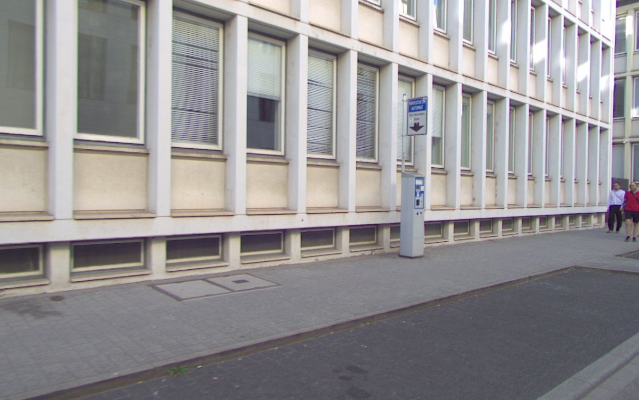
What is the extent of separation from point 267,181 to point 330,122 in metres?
1.97

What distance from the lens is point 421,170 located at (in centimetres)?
1099

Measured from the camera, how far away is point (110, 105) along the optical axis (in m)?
6.23

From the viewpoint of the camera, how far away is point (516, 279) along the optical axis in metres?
8.06

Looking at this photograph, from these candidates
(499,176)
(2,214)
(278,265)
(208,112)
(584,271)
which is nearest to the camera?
(2,214)

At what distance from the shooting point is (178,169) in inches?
268

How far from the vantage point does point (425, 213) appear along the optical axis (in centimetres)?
1084

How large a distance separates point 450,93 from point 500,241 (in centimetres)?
399

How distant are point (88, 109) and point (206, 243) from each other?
2529 millimetres

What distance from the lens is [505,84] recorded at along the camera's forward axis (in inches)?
521

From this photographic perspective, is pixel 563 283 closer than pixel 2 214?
No

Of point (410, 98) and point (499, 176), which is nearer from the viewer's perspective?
point (410, 98)

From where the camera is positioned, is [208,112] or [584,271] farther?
[584,271]

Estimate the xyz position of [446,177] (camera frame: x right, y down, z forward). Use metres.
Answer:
(3.10, -0.54, 11.87)

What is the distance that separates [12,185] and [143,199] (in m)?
1.64

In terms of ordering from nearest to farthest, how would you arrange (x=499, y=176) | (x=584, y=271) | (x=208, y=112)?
(x=208, y=112) → (x=584, y=271) → (x=499, y=176)

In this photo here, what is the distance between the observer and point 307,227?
874 centimetres

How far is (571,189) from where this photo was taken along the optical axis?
56.8 feet

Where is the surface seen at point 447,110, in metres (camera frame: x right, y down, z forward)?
(3.13, -2.12, 11.85)

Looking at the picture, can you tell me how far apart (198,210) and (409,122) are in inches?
193

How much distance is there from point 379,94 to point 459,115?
2.69 m

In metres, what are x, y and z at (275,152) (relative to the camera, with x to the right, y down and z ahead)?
(-0.78, -0.80, 8.14)

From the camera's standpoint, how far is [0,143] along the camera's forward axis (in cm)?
522
